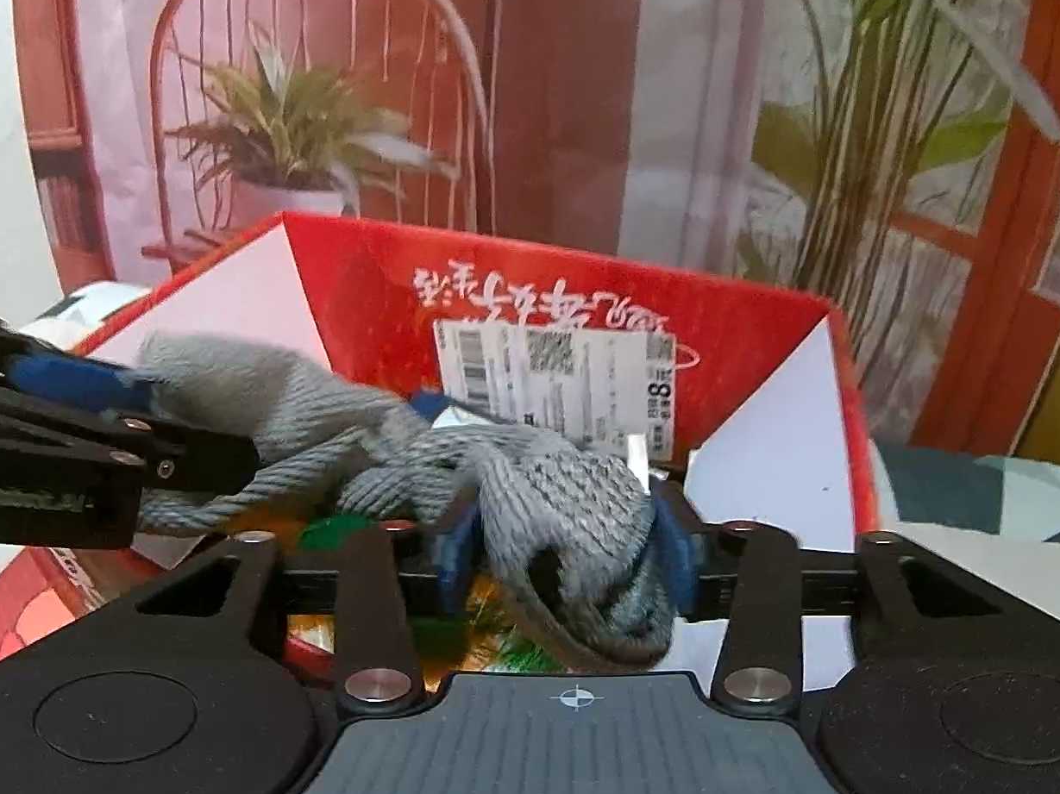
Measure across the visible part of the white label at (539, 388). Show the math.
True span ≈ 13.3 cm
Edges: (442, 383), (674, 396)
Span in pixels = sqrt((674 - 442)^2 + (396 - 383)^2) = 232 px
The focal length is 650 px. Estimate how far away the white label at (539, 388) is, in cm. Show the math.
Depth = focal length * true span / span in pixels = 650 * 13.3 / 232 = 37.3 cm
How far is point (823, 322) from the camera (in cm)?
29.1
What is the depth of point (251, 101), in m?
0.54
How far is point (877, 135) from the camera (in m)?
0.42
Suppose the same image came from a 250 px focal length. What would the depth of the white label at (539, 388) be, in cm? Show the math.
Depth = focal length * true span / span in pixels = 250 * 13.3 / 232 = 14.3 cm
